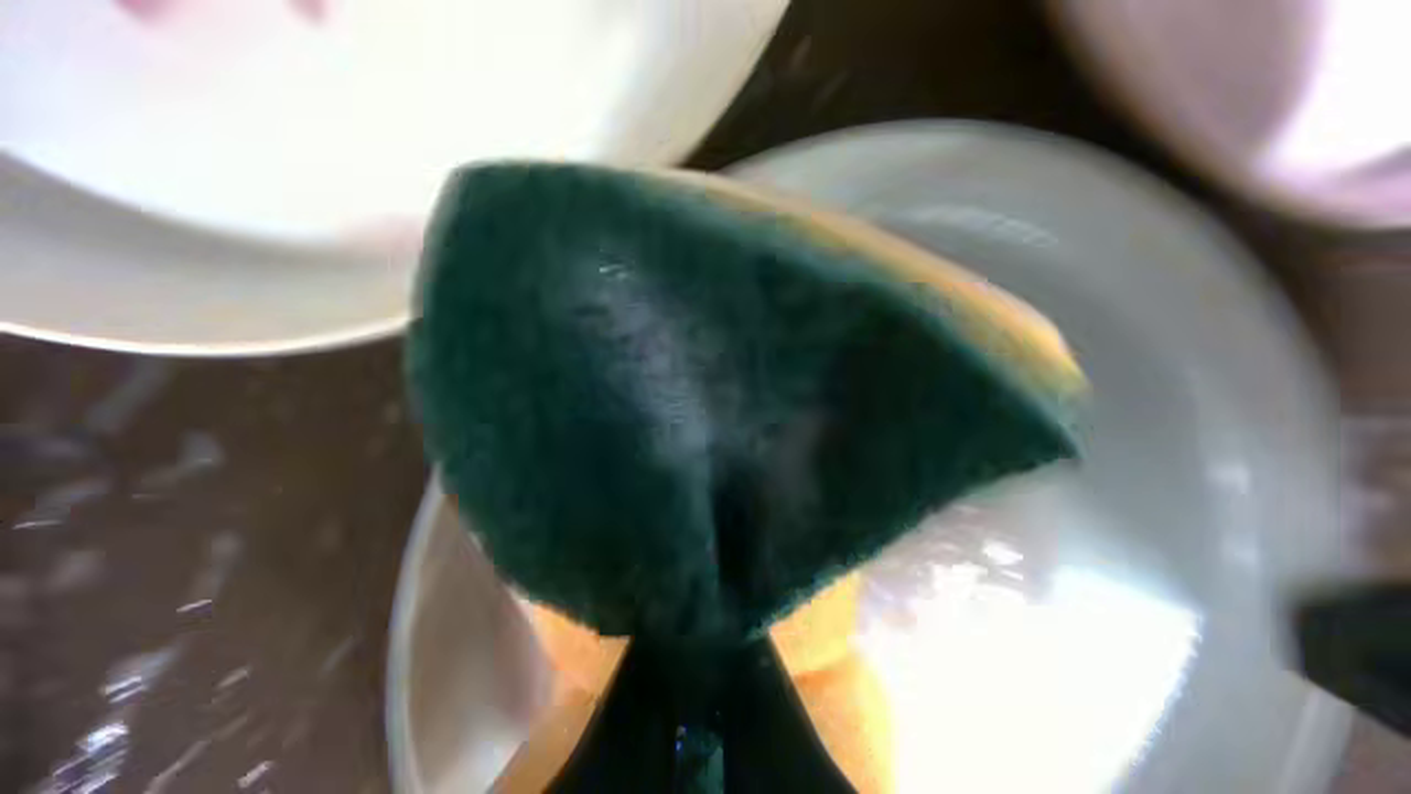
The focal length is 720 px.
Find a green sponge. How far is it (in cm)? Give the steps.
Position in the image: (722, 384)
Edge pixels: (701, 641), (774, 201)
Span in the image = √((774 − 701)² + (641 − 201)²) = 446 px
Real span ≈ 5.1 cm
Depth = focal length × real span / span in the image = 720 × 5.1 / 446 = 8.2 cm
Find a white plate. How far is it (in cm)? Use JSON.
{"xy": [1085, 676], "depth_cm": 16.1}
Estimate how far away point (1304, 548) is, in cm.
16.7
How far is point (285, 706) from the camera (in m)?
0.13
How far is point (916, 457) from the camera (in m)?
0.08
